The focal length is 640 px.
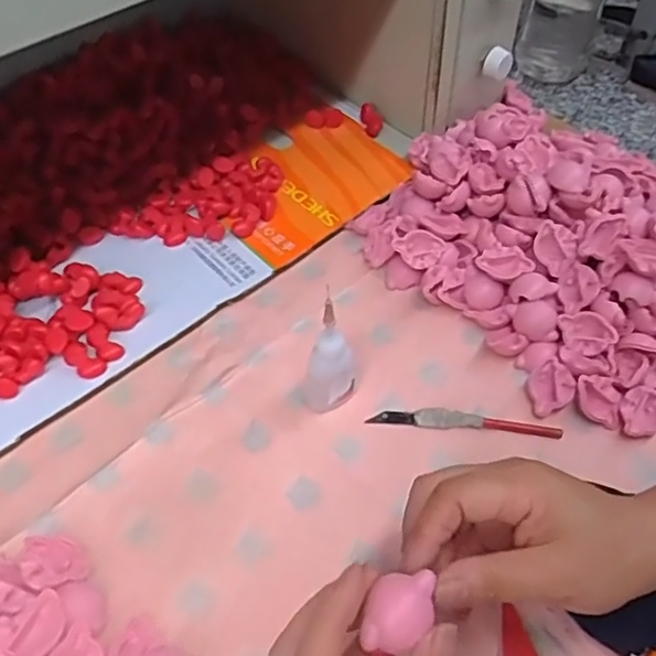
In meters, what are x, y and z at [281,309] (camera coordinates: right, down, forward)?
(-0.033, -0.014, 0.459)

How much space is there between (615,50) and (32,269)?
58.6 centimetres

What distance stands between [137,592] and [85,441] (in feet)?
0.32

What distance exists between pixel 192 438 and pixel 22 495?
0.324 feet

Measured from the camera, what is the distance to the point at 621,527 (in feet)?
0.93

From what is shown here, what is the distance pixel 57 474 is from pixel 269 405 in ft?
0.42

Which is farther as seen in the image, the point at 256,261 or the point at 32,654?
the point at 256,261

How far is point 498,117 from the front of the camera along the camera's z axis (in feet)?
1.62

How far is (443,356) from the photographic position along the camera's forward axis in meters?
0.44

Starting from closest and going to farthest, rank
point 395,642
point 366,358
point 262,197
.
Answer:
point 395,642 → point 366,358 → point 262,197

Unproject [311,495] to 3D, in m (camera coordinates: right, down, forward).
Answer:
(-0.009, 0.096, 0.375)

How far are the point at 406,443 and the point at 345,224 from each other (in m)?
0.18

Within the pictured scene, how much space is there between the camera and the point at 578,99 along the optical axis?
599 mm

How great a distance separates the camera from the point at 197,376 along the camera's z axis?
424mm

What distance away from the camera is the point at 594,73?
24.33 inches

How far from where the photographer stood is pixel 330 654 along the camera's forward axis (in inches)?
9.38

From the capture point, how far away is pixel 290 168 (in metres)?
0.52

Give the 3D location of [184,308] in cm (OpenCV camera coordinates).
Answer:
(-9.8, -1.4, 44.5)

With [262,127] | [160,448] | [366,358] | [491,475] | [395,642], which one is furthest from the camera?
[262,127]

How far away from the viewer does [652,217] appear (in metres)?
0.41

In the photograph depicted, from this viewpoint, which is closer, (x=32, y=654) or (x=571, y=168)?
(x=32, y=654)

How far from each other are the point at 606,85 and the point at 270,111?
33.3 cm

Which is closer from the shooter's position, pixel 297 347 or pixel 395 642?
pixel 395 642
